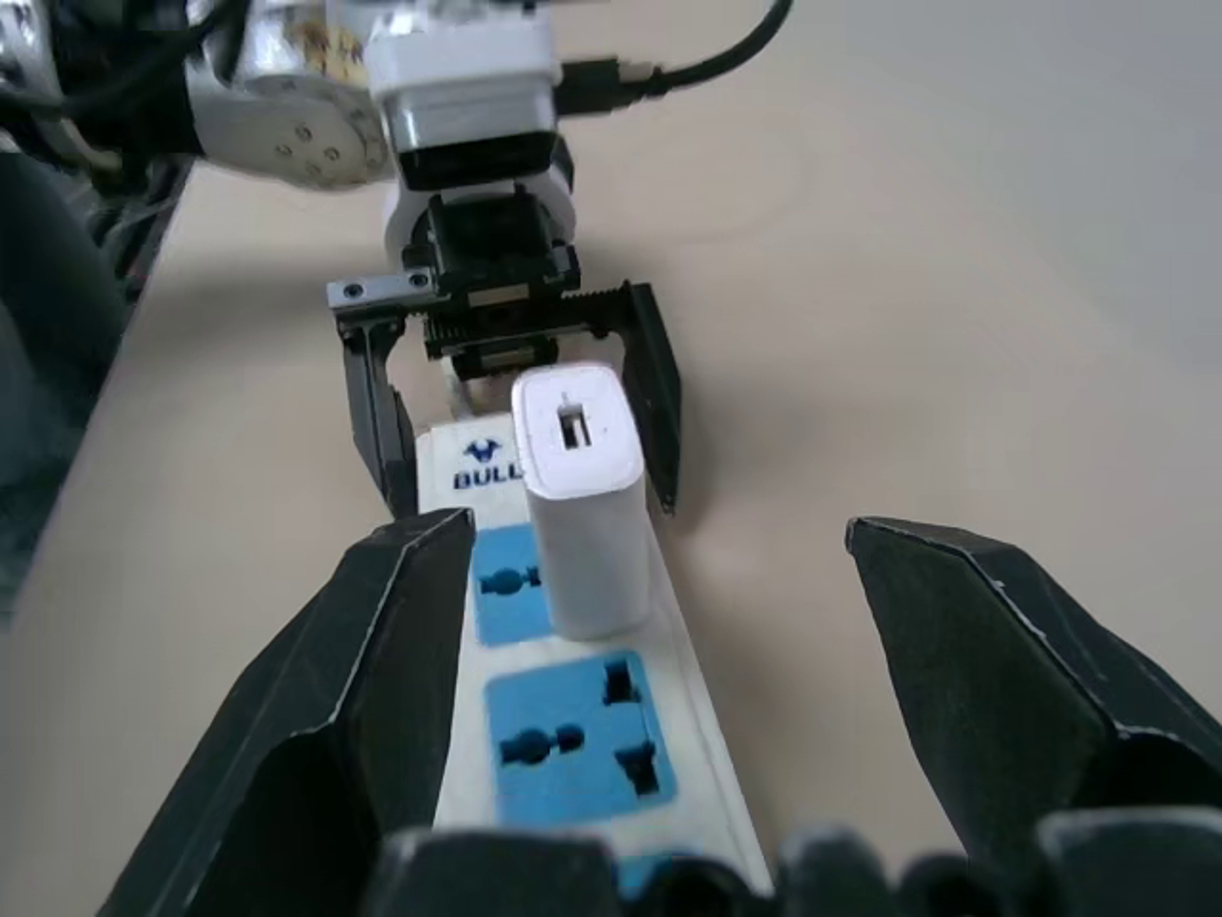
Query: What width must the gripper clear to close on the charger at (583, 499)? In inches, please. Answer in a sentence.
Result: A gripper closing on the charger at (583, 499) needs an opening of about 0.9 inches.
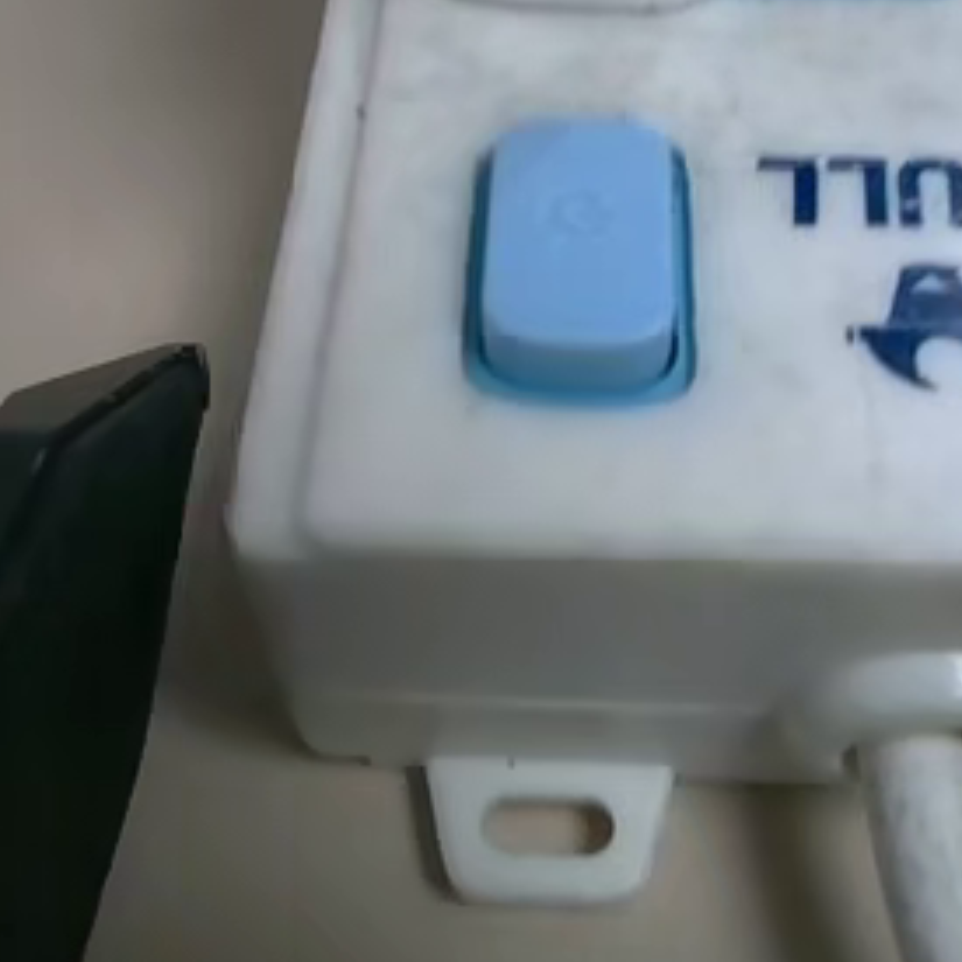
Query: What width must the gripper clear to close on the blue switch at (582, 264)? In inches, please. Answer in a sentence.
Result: A gripper closing on the blue switch at (582, 264) needs an opening of about 0.5 inches.
